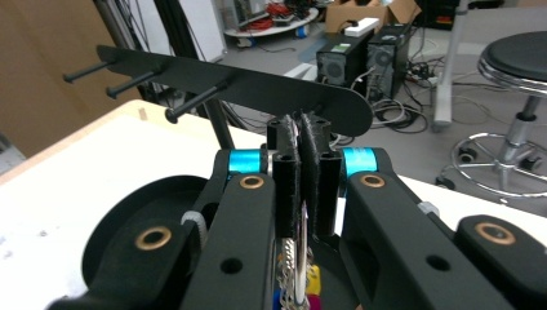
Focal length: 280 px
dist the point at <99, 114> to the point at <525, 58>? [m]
1.993
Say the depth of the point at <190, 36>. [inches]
50.1
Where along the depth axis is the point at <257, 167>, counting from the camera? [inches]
3.6
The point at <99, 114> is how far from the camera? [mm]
1727
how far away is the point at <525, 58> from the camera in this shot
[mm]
707
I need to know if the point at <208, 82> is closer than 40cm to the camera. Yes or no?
Yes.
